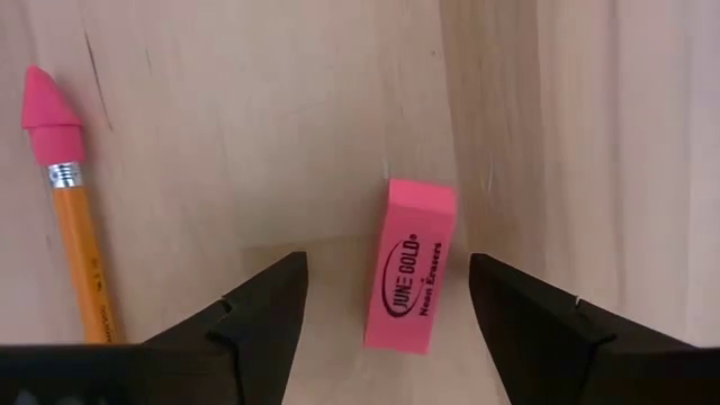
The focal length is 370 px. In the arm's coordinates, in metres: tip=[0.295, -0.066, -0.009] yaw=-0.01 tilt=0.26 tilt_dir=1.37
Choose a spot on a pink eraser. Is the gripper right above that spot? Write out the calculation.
Pink eraser: pixel (411, 267)
Spot straight below the gripper: (392, 266)
Gap right in the picture ≈ 0.003 m
Gap up in the picture ≈ 0.003 m
Picture right, in the arm's axes = (cos(yaw), sin(yaw)) = (cos(-0.01), sin(-0.01)) = (1.000, -0.010)
Picture up, in the arm's axes = (-sin(yaw), cos(yaw)) = (0.010, 1.000)
Move = gap right * picture right + gap up * picture up = 0.003 * (1.000, -0.010) + 0.003 * (0.010, 1.000) = (0.003, 0.003) m
New position = tip + move = (0.295, -0.066) + (0.003, 0.003) = (0.298, -0.063) m
Distance to move = sqrt(0.003^2 + 0.003^2) = 0.004 m
Lined up (within 0.02 m)? 0.004 < 0.02, so yes
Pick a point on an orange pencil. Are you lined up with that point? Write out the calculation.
Orange pencil: pixel (71, 226)
Spot straight below the gripper: (392, 266)
Gap right in the picture ≈ -0.086 m
Gap up in the picture ≈ 0.013 m
Picture right, in the arm's axes = (cos(yaw), sin(yaw)) = (cos(-0.01), sin(-0.01)) = (1.000, -0.010)
Picture up, in the arm's axes = (-sin(yaw), cos(yaw)) = (0.010, 1.000)
Move = gap right * picture right + gap up * picture up = -0.086 * (1.000, -0.010) + 0.013 * (0.010, 1.000) = (-0.086, 0.014) m
New position = tip + move = (0.295, -0.066) + (-0.086, 0.014) = (0.209, -0.052) m
Distance to move = sqrt((-0.086)^2 + 0.014^2) = 0.087 m
Lined up (within 0.02 m)? 0.087 >= 0.02, so no
